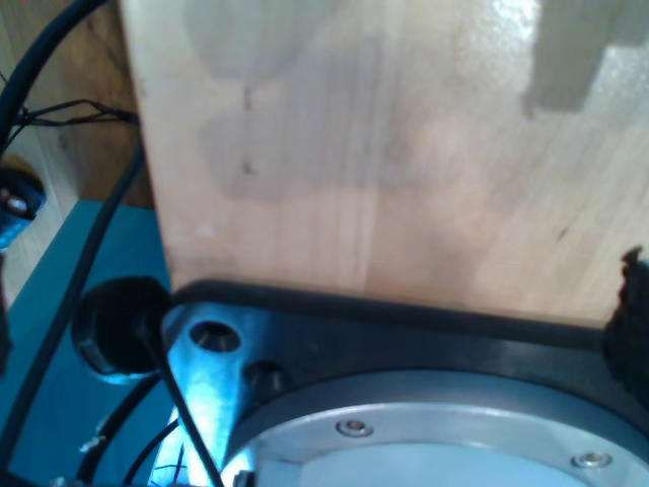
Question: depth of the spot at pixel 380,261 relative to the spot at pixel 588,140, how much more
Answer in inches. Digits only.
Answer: 1

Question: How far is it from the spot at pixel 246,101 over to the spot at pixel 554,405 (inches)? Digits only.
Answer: 3

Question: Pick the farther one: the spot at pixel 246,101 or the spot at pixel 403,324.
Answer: spot at pixel 403,324

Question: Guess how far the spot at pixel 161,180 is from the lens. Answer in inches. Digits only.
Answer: 5

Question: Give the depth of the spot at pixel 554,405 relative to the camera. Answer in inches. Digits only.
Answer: 5

